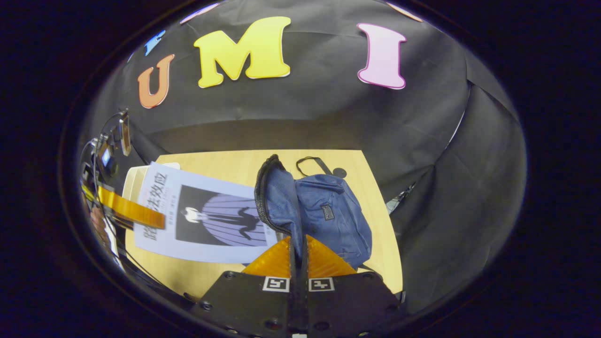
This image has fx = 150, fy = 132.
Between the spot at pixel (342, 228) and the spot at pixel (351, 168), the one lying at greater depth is the spot at pixel (351, 168).
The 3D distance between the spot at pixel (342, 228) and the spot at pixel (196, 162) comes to 26 in.
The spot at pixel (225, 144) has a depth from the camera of 23 in.
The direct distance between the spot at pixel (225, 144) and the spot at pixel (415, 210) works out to 45 in.
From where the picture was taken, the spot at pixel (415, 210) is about 29 in away.
